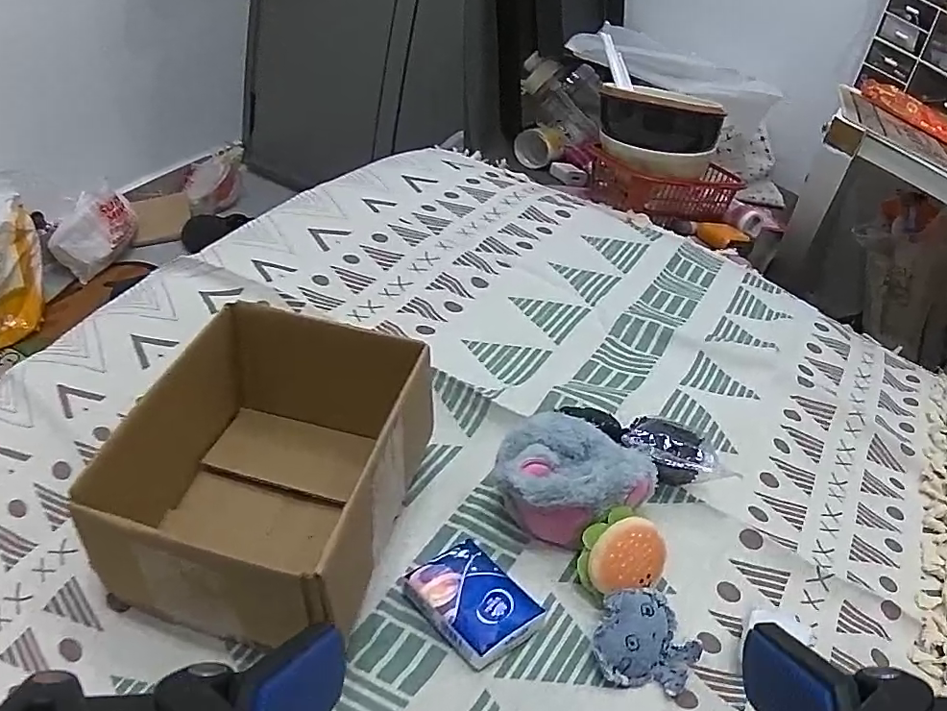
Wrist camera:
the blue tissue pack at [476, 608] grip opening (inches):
2.8
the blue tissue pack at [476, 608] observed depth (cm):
39.4
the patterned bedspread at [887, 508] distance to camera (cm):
56.8
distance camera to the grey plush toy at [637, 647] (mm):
399
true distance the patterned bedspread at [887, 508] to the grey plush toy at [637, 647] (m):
0.302
